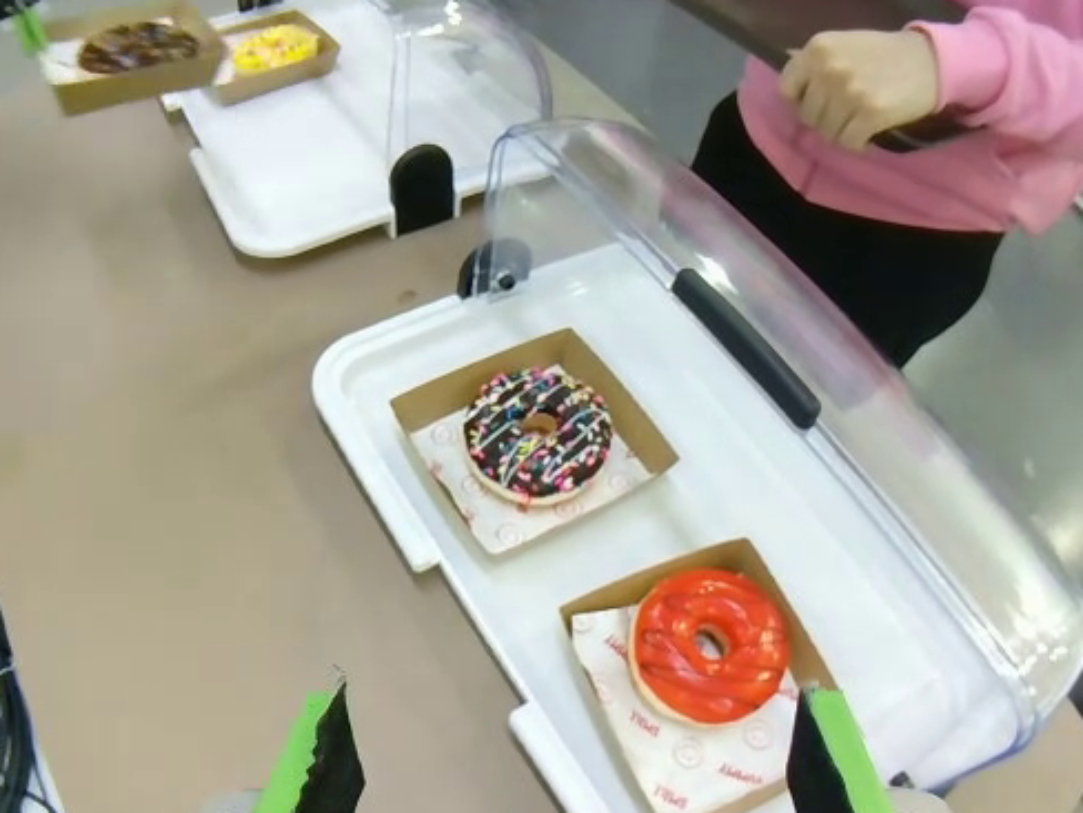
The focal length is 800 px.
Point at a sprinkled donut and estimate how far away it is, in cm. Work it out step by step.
Location: (538, 425)
Edges: (467, 442), (611, 430)
Span in the image = √((611 − 467)² + (442 − 430)²) = 144 px
Real span ≈ 9.0 cm
Depth = focal length × real span / span in the image = 800 × 9.0 / 144 = 50.0 cm
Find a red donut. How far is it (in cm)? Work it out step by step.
Location: (711, 645)
Edges: (709, 569), (709, 723)
Span in the image = 723 − 569 = 154 px
Real span ≈ 8.9 cm
Depth = focal length × real span / span in the image = 800 × 8.9 / 154 = 46.2 cm
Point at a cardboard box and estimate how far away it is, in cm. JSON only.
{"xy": [444, 396], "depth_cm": 52.2}
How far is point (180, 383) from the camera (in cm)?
53.0
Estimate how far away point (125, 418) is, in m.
0.510
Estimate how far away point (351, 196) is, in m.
0.643
